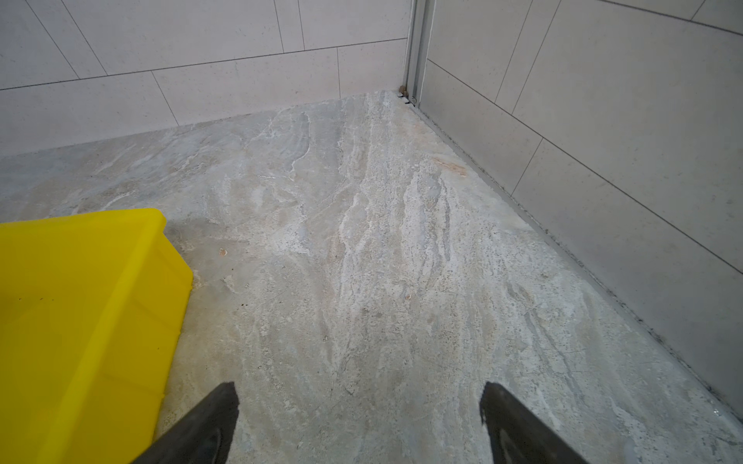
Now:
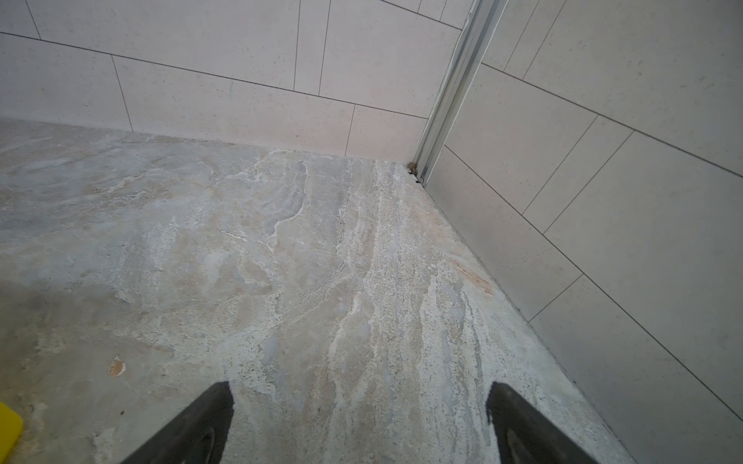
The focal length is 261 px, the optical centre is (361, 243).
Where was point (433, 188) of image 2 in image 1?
[425, 104]
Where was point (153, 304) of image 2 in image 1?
[230, 222]
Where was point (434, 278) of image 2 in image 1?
[416, 174]
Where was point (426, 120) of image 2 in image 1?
[405, 39]
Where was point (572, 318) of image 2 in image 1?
[538, 177]
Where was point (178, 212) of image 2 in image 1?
[227, 170]
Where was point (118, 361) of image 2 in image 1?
[221, 250]
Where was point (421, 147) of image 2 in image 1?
[407, 68]
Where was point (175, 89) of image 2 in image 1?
[199, 82]
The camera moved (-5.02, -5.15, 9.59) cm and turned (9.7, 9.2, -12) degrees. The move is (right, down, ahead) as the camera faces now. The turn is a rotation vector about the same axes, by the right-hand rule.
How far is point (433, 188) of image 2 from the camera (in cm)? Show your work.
Same point in image 1: (425, 104)
Lens distortion: small, but non-square pixels can throw off triangulation
Depth ≈ 47.3 cm
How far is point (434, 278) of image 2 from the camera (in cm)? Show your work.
Same point in image 1: (416, 174)
Lens distortion: small
With the camera's turn undone = (416, 174) rotated by (-9.7, -9.2, 12) degrees = (381, 228)
Shift in x = 381 - 434 = -53 px
Pixels from centre = 381 - 361 = 20 px
Depth = (focal length · move right - pixels from centre · move ahead) / shift = (261 · (-5.02) - 20 · 9.59) / (-53) = (-1310.22 - 191.8) / (-53) = -1502.02 / (-53) = 28.3 cm
